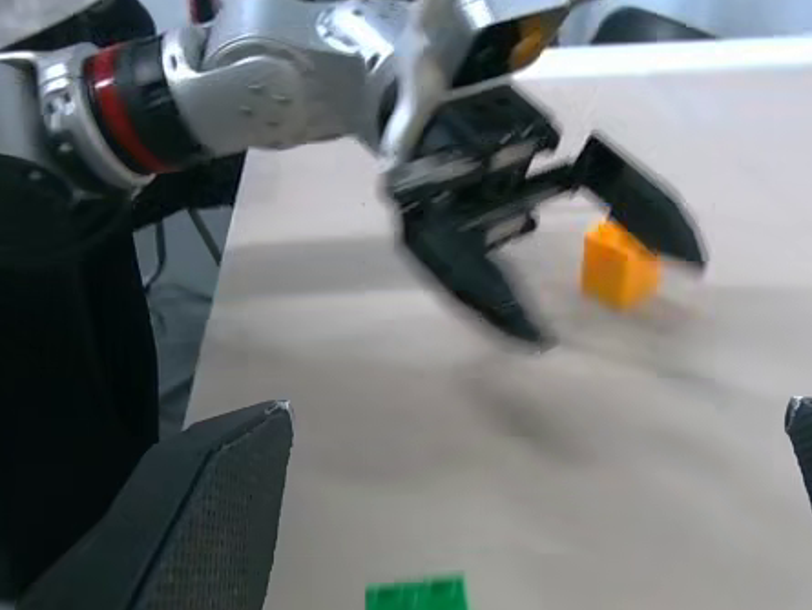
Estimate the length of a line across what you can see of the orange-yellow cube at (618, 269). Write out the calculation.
True size ≈ 4.8 cm
Edges: (582, 249), (656, 290)
Size in the image = sqrt((656 - 582)^2 + (290 - 249)^2) = 85 px
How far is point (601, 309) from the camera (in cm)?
38.5
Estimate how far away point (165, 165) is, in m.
0.33
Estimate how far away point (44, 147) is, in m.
0.31
